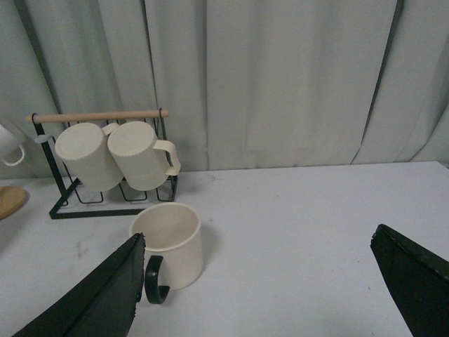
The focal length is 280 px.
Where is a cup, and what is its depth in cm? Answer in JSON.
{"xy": [169, 225], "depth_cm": 42.3}
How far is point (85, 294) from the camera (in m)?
0.070
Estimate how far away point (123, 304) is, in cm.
8.2
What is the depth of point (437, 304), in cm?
7.3
